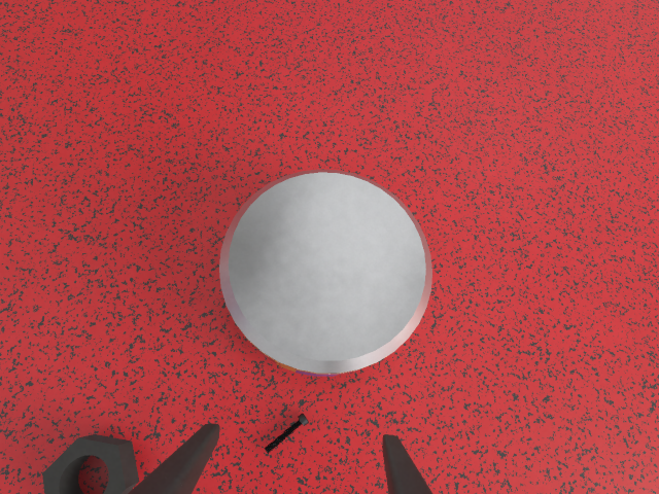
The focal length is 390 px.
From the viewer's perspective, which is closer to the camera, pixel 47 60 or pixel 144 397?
pixel 144 397

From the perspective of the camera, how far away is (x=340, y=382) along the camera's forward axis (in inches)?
6.74

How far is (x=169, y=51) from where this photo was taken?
22.5 centimetres

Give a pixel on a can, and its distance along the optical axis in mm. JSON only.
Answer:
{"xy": [325, 272], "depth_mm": 151}

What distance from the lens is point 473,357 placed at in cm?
18.0

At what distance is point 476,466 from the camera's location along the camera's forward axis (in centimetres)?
16.4

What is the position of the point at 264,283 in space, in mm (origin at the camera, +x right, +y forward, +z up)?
(-24, 147, -14)

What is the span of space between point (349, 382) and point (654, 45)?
0.299m

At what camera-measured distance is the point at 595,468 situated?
168 mm

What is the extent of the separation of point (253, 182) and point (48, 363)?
4.67 inches

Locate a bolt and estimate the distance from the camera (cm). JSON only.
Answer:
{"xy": [286, 432], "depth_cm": 15.9}

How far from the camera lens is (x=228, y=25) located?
0.236 metres

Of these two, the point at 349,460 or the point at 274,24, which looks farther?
the point at 274,24

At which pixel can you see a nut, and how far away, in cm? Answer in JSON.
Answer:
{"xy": [74, 460], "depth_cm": 14.2}

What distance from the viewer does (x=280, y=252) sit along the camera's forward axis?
5.99 inches

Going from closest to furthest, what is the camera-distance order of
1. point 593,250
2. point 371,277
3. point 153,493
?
1. point 153,493
2. point 371,277
3. point 593,250

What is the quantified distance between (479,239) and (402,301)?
0.246ft

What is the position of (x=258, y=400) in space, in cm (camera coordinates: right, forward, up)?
(-3.0, 16.6, -6.5)

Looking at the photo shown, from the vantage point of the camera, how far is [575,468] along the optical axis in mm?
168

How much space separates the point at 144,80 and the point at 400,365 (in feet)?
0.658
